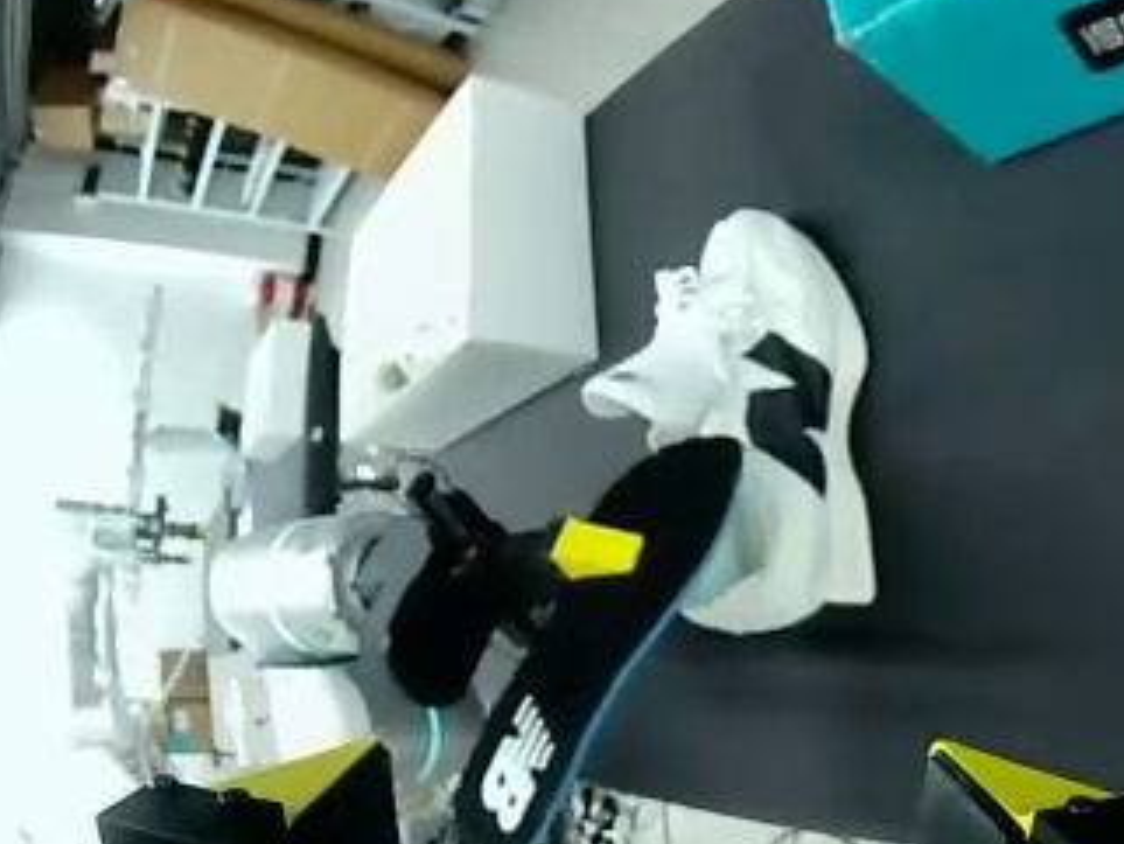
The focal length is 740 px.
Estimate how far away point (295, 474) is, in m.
1.690
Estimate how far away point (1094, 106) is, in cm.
32.3
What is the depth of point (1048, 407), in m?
0.371
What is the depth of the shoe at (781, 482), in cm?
48.9
